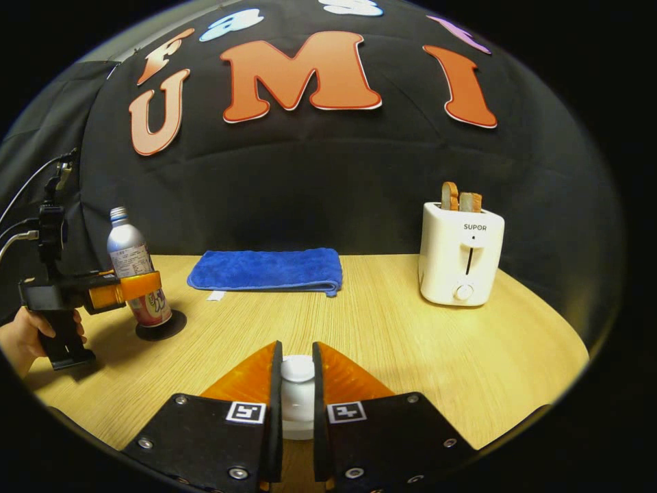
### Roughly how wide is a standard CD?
A standard CD is about 12 centimetres across.

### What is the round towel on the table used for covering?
The towel isn't round or covering anything; it is folded into a rough rectangle and lying flat.

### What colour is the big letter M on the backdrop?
Orange

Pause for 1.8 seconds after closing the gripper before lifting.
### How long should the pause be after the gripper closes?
The pause should be 1.8 seconds.

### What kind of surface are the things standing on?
A light wood-grain tabletop

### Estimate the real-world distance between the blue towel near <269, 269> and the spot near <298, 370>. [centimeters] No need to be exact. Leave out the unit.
34

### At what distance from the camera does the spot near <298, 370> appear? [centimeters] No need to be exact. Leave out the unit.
11

